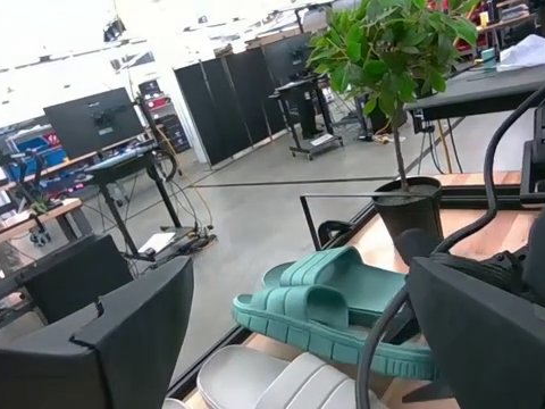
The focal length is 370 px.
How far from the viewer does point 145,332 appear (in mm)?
74

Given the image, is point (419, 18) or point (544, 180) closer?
point (544, 180)

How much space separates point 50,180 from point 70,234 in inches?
21.13

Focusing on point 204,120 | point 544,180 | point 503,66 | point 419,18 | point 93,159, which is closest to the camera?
point 544,180

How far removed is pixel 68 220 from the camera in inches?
112.30

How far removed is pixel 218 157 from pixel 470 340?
562.6 centimetres

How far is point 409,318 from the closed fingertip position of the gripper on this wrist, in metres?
0.262

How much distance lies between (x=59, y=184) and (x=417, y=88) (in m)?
3.185

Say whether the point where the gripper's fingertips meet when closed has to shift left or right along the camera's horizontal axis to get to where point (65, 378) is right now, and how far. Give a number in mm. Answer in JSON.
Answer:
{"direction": "left", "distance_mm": 38}

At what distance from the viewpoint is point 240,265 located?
9.125 ft

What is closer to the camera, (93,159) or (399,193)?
(399,193)

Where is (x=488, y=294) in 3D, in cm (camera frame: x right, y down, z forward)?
(4.6, 1.9, 7.8)

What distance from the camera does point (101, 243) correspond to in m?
2.509

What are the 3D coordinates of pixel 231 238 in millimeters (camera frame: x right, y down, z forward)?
(-374, 302, 3315)

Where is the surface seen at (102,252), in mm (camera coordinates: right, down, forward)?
(-1169, 332, 2512)

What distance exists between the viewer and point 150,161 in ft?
10.282

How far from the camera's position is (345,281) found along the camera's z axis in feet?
1.652

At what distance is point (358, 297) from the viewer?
1.527ft

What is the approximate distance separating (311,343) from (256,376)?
0.080 metres

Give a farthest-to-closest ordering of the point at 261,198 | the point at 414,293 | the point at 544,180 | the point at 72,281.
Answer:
the point at 261,198 > the point at 72,281 > the point at 544,180 > the point at 414,293

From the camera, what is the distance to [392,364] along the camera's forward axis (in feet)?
1.001

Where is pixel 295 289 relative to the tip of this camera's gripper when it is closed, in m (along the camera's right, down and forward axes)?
(0.018, 0.078, 0.315)

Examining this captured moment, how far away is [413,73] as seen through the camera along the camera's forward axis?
52.6 centimetres

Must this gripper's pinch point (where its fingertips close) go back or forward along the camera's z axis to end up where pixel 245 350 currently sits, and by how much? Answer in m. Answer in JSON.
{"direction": "forward", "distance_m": 0.334}

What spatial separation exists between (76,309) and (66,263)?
31.9 centimetres

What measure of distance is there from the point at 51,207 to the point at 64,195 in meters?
0.286

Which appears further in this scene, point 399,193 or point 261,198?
point 261,198
